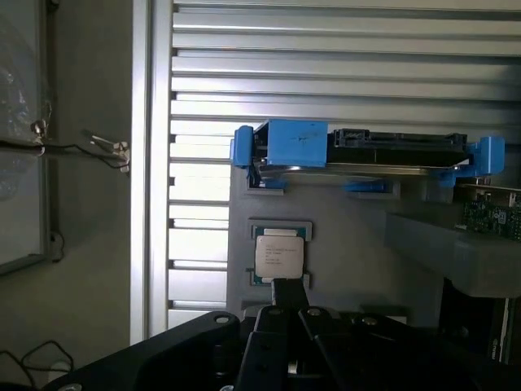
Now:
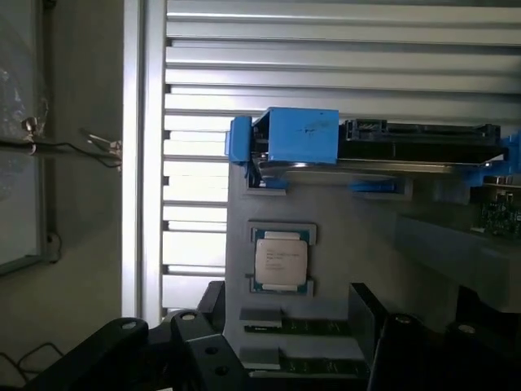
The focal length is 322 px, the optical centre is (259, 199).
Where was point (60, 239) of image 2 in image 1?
[63, 238]
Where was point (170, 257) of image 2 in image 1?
[176, 253]
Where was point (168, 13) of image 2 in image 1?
[174, 25]
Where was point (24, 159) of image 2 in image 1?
[28, 159]
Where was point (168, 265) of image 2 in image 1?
[173, 261]
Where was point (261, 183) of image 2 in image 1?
[261, 184]
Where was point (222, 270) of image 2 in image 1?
[225, 264]
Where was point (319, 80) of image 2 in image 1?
[315, 87]
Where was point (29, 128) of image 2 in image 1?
[38, 130]
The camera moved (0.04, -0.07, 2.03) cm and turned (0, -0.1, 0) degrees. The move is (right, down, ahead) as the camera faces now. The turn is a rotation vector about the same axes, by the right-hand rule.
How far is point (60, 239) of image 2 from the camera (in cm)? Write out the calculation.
Match in image 1: (63, 238)
Lens distortion: small
Without the rotation = (63, 238) rotated by (0, 0.1, 0) degrees = (64, 238)
Parallax in x = 64 - 60 = 4 px, too small to triangulate
Depth ~ 110.8 cm
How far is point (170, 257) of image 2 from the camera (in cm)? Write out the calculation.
Match in image 1: (176, 253)
Lens distortion: small
Without the rotation = (176, 253) rotated by (0, 0.1, 0) degrees = (177, 253)
Parallax in x = 177 - 170 = 7 px, too small to triangulate
Depth ~ 28.9 cm
